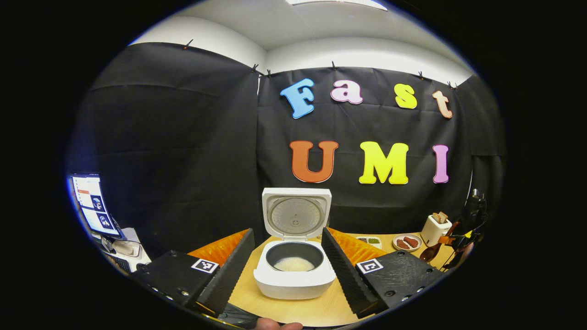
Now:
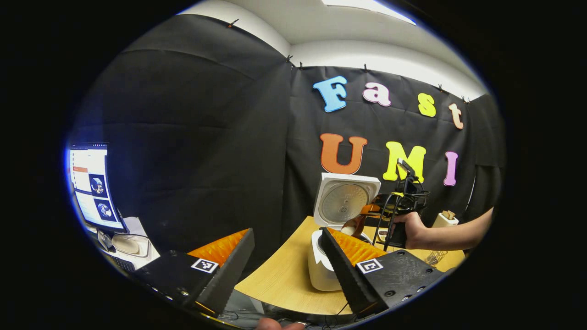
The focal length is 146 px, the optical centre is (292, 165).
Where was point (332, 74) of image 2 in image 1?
[299, 77]
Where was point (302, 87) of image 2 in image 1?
[270, 95]
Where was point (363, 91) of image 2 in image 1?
[331, 91]
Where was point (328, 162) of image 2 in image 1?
[299, 171]
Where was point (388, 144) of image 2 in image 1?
[362, 144]
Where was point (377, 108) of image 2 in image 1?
[348, 107]
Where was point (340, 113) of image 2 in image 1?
[309, 118]
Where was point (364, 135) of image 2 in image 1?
[335, 139]
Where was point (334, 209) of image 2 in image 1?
[286, 223]
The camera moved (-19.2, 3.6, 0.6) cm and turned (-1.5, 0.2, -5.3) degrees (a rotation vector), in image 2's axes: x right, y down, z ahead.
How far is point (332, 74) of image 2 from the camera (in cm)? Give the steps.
In image 1: (299, 77)
Lens distortion: too large to triangulate
Estimated depth ~ 90.0 cm
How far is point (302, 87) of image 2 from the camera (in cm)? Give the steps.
In image 1: (270, 95)
Lens distortion: too large to triangulate
Estimated depth ~ 97.2 cm
